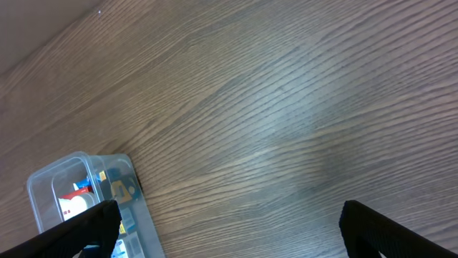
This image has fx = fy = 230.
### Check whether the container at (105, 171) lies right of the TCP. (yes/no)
no

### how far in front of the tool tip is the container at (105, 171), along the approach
Approximately 22 cm.

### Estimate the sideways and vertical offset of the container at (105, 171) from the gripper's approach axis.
19 cm left, 14 cm down.

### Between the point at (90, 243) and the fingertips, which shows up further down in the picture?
The point at (90, 243).

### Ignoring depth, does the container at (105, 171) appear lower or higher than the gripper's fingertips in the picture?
Higher.

